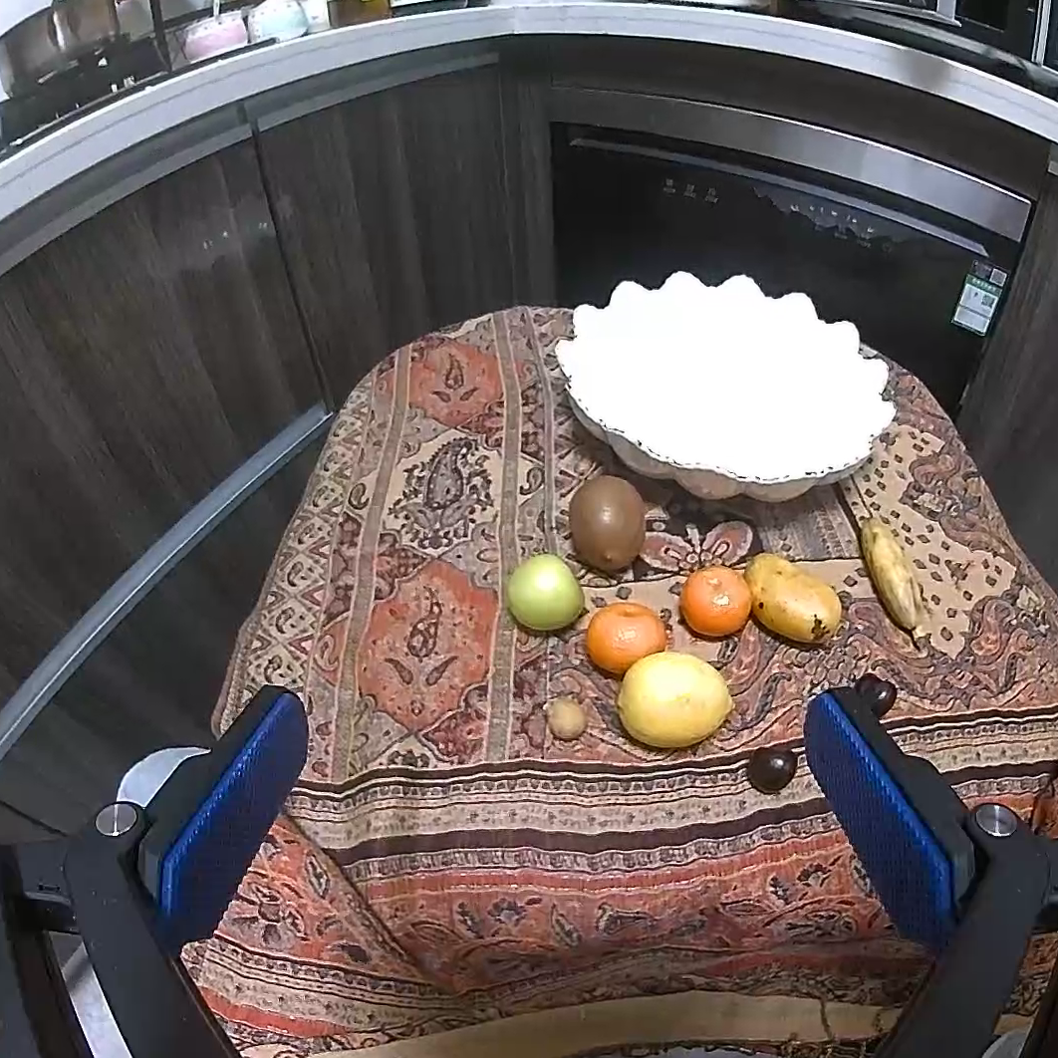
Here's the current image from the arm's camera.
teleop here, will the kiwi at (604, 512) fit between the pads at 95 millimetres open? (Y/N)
Y
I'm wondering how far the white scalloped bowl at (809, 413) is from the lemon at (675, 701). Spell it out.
Three hundred twenty-five millimetres
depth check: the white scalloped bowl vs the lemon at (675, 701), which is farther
The white scalloped bowl
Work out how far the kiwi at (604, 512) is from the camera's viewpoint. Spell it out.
Four hundred millimetres
